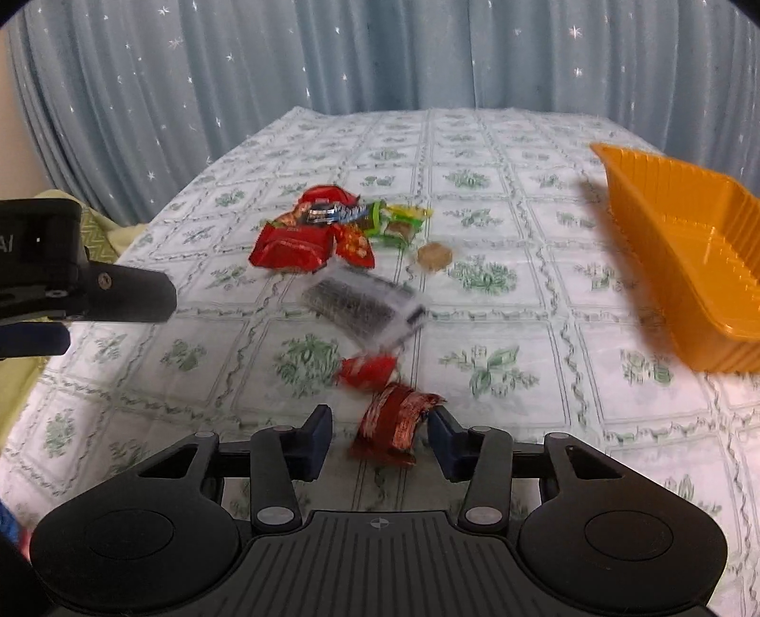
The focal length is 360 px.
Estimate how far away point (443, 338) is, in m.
0.21
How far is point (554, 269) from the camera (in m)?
0.24
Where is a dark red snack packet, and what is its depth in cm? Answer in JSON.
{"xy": [384, 440], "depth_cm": 15.5}
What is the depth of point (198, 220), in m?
0.39
